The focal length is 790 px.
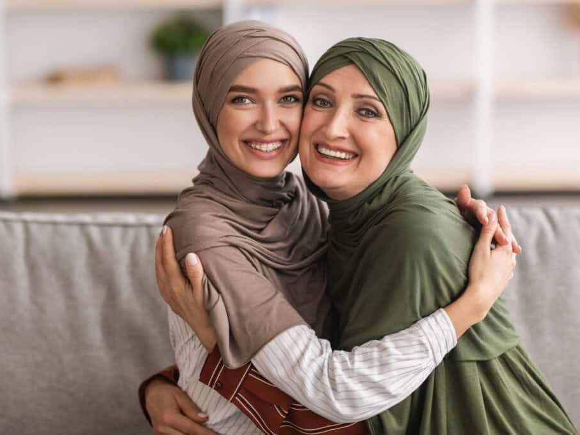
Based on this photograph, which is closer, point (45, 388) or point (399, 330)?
point (399, 330)

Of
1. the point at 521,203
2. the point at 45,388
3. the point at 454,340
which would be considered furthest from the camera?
the point at 521,203

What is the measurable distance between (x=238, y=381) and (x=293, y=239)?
1.02 feet

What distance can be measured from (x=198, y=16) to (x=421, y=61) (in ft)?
5.03

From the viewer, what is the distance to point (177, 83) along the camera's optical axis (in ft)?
16.6

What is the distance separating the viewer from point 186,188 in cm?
148

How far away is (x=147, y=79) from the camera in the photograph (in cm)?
540

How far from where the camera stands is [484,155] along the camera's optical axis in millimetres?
4924

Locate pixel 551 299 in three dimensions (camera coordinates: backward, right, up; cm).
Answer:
(-174, 58, -18)

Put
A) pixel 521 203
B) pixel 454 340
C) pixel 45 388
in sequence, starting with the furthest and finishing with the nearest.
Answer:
pixel 521 203, pixel 45 388, pixel 454 340

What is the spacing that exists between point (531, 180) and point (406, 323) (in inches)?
156

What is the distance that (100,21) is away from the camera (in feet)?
17.6

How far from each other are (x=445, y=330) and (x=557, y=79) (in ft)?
14.4

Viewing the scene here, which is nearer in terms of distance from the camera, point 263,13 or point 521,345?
point 521,345

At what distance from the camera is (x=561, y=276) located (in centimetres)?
175

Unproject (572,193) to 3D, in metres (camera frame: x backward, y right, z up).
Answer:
(-5.15, 1.86, 0.15)

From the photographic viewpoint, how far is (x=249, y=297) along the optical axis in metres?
1.29

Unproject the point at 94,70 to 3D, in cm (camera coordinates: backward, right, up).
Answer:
(-520, -129, 97)

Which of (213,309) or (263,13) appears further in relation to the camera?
(263,13)

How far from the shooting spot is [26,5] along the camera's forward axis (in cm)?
496

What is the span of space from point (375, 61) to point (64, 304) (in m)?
0.89

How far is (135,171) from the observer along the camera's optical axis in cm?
535

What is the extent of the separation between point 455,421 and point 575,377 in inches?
19.7
